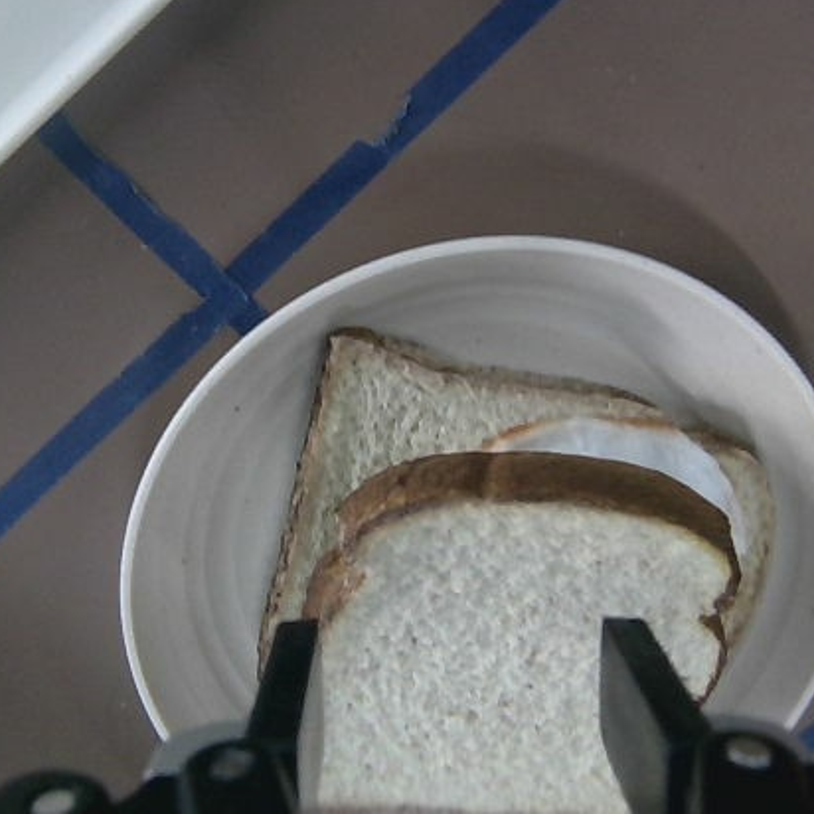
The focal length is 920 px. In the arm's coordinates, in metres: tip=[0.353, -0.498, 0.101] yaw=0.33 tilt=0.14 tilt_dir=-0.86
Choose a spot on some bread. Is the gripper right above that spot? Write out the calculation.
Bread: at (473, 575)
Spot straight below the gripper: (422, 493)
Offset right in the image ≈ 0.013 m
Offset up in the image ≈ -0.024 m
Image right, in the arm's axes = (cos(yaw), sin(yaw)) = (cos(0.33), sin(0.33)) = (0.946, 0.324)
Image up, in the arm's axes = (-sin(yaw), cos(yaw)) = (-0.324, 0.946)
Move = offset right * image right + offset up * image up = 0.013 * (0.946, 0.324) + (-0.024) * (-0.324, 0.946) = (0.020, -0.018) m
New position = tip + move = (0.353, -0.498) + (0.020, -0.018) = (0.373, -0.516) m
Length of the move = sqrt(0.020^2 + (-0.018)^2) = 0.027 m
Lined up (within 0.02 m)? 0.027 >= 0.02, so no
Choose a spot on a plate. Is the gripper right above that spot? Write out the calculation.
Plate: at (548, 305)
Spot straight below the gripper: (422, 493)
Offset right in the image ≈ 0.036 m
Offset up in the image ≈ 0.045 m
Image right, in the arm's axes = (cos(yaw), sin(yaw)) = (cos(0.33), sin(0.33)) = (0.946, 0.324)
Image up, in the arm's axes = (-sin(yaw), cos(yaw)) = (-0.324, 0.946)
Move = offset right * image right + offset up * image up = 0.036 * (0.946, 0.324) + 0.045 * (-0.324, 0.946) = (0.019, 0.054) m
New position = tip + move = (0.353, -0.498) + (0.019, 0.054) = (0.372, -0.444) m
Length of the move = sqrt(0.019^2 + 0.054^2) = 0.057 m
Lined up (within 0.02 m)? 0.057 >= 0.02, so no
